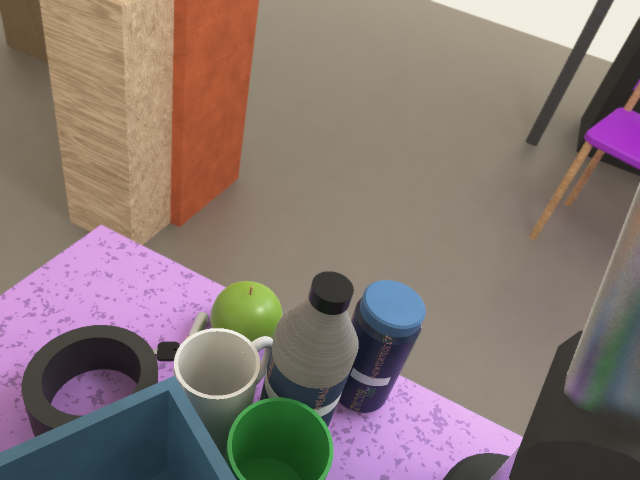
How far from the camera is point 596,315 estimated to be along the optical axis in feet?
0.94

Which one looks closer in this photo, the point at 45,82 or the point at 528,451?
the point at 528,451

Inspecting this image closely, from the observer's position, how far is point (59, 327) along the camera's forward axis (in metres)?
0.52

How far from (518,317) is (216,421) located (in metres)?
1.49

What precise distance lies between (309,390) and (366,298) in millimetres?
94

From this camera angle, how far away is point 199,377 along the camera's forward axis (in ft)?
1.54

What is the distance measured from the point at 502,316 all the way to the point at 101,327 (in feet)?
4.80

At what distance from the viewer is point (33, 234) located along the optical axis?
1569 millimetres

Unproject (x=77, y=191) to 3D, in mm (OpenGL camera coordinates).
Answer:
(-702, 140, -1537)

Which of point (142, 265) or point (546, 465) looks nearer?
point (546, 465)

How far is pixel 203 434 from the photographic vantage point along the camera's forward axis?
13.57 inches

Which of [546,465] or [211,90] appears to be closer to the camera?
[546,465]

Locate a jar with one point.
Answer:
(381, 342)

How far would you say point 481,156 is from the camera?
8.178ft

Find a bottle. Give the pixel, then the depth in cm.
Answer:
(314, 347), 37.9 cm

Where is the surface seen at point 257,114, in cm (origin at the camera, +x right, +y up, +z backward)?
(-27.9, 56.1, -237.4)

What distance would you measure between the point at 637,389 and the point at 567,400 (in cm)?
5.3

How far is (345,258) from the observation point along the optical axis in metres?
1.76

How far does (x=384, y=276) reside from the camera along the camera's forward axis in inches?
68.25
